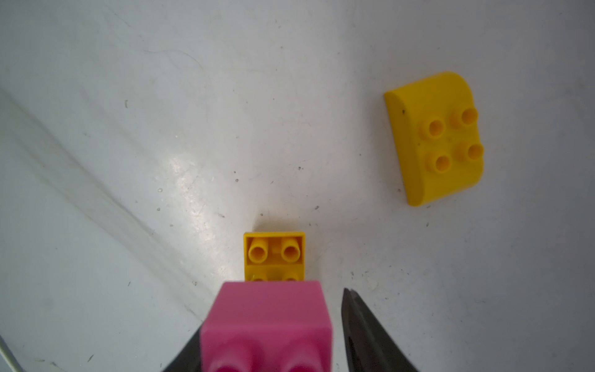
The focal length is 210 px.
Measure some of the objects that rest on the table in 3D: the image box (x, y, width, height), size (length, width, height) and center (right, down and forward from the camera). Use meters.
- yellow toy block: [384, 72, 100, 134], [0.058, 0.035, 0.019], [0.072, -0.023, 0.113] m

